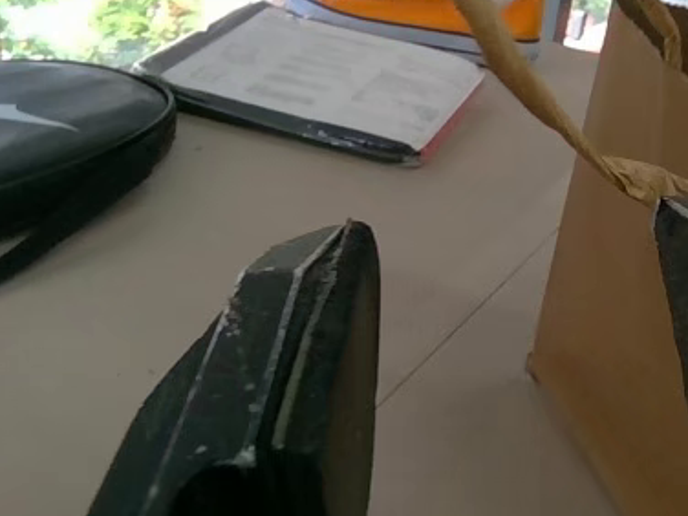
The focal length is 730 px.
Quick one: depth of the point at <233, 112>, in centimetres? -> The point at <233, 112> sits about 51.4 centimetres away.
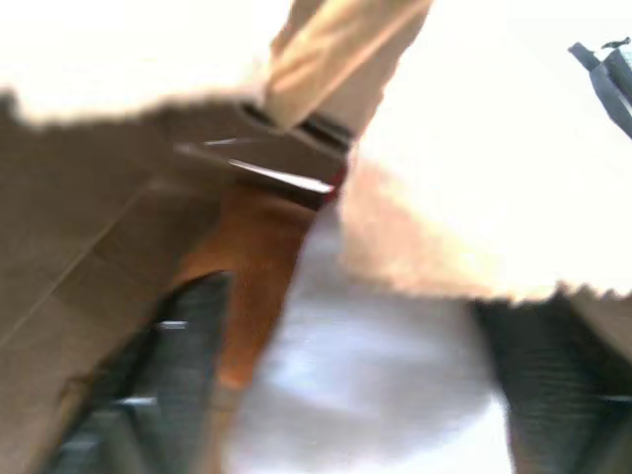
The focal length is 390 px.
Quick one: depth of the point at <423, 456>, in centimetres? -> The point at <423, 456> sits about 8.3 centimetres away.
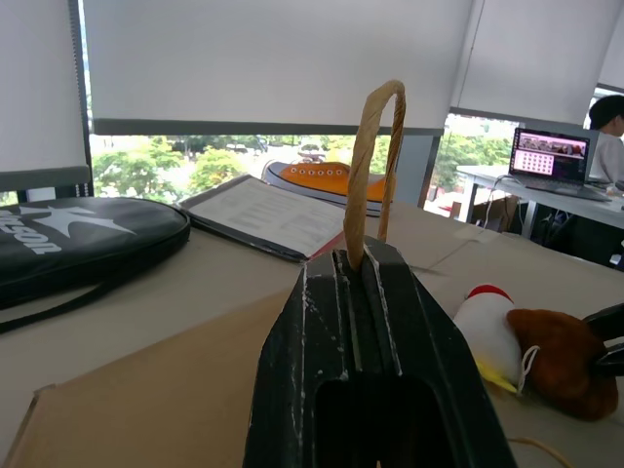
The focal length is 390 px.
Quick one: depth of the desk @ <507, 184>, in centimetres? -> The desk @ <507, 184> sits about 137.0 centimetres away.
